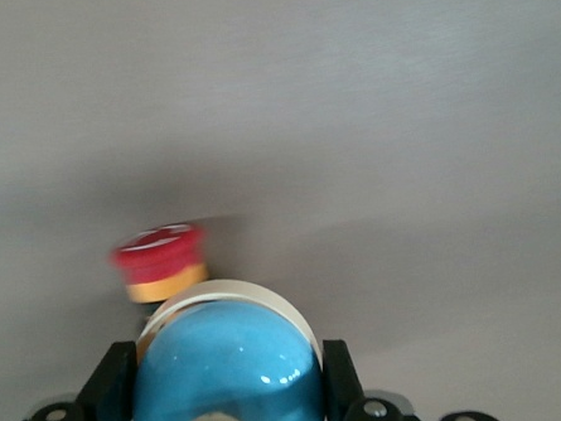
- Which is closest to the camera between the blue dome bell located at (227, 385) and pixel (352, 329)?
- The blue dome bell located at (227, 385)
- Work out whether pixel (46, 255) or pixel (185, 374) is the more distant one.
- Pixel (46, 255)
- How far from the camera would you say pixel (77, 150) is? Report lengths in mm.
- 220 millimetres
